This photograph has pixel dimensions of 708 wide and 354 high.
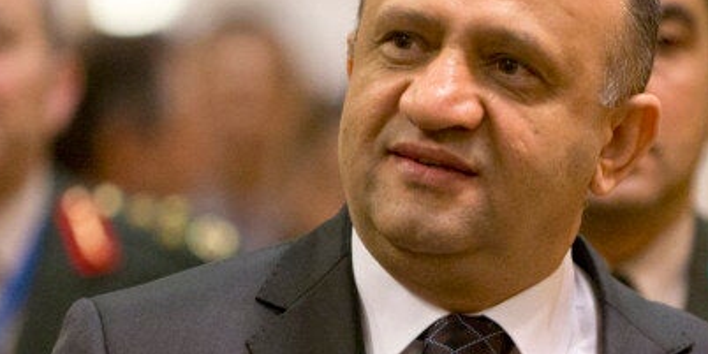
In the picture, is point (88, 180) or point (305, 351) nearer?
point (305, 351)

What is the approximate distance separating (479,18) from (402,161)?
192 millimetres

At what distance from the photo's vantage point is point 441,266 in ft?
11.5

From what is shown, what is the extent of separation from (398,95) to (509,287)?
32cm

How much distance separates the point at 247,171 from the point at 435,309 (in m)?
4.71

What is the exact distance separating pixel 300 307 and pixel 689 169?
167 cm

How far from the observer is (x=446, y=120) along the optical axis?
11.0 feet

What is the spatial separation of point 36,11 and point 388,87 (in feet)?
8.23

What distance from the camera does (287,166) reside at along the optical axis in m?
8.09

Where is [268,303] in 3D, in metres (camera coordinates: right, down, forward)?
(-0.11, 0.16, 3.55)

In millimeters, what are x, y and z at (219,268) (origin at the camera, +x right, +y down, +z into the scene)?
(-170, 115, 3641)

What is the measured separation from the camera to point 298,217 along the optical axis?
7830 mm

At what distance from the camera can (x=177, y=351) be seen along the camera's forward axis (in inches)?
136

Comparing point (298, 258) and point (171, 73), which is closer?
point (298, 258)

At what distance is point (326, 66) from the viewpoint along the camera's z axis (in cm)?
1094

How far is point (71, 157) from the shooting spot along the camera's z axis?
7.76 meters

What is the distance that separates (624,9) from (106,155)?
4273 mm

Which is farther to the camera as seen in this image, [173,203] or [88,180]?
[88,180]

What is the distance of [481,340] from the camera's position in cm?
359

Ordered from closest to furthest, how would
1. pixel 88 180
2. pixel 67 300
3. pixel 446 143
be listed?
pixel 446 143 → pixel 67 300 → pixel 88 180

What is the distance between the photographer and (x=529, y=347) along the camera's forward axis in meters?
3.65

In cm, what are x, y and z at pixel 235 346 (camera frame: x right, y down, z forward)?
(-14, 20, 347)

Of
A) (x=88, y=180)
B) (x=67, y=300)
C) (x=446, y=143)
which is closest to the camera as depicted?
(x=446, y=143)
